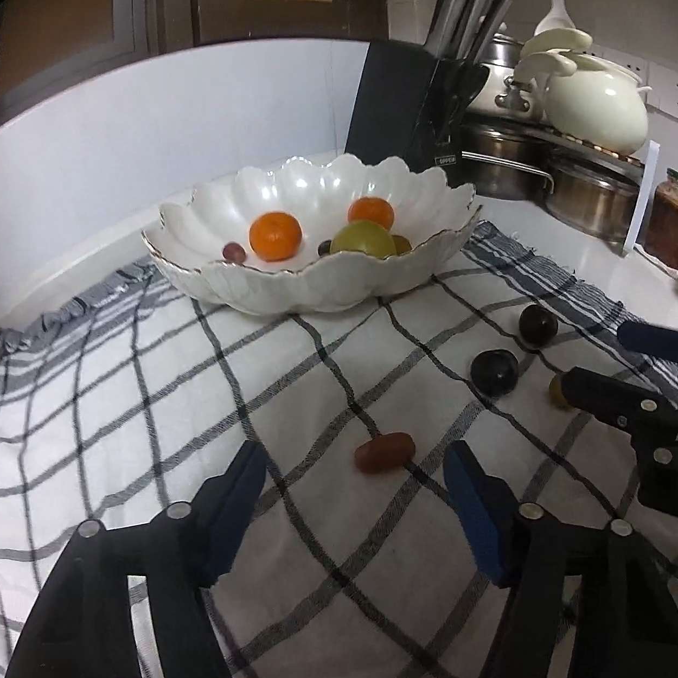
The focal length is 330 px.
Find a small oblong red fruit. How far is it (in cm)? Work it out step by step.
Position in the image: (386, 452)
Edges: (355, 462), (414, 443)
Apparent span = √((414 − 355)² + (462 − 443)²) = 62 px
Actual span ≈ 2.9 cm
Depth = focal length × actual span ÷ apparent span = 330 × 2.9 ÷ 62 = 15.4 cm
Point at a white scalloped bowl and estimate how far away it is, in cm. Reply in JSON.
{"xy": [437, 217], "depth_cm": 28.0}
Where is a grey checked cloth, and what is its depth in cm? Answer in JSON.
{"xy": [133, 393], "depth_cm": 19.1}
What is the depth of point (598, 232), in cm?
35.5
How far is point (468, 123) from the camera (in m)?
0.371
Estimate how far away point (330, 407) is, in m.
0.181
